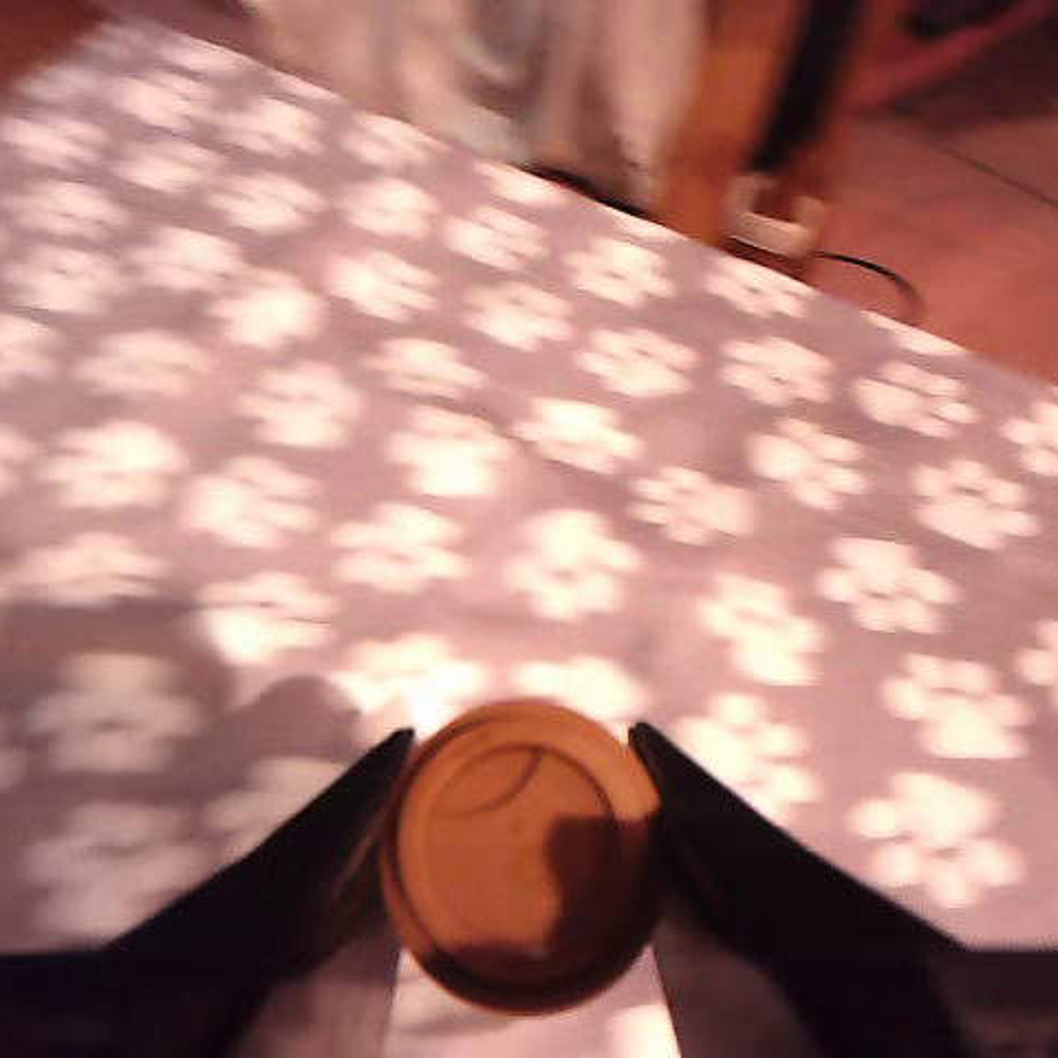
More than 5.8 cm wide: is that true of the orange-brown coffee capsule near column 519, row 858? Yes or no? No
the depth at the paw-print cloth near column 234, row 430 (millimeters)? 301 mm
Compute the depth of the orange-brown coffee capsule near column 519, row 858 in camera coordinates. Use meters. 0.098 m
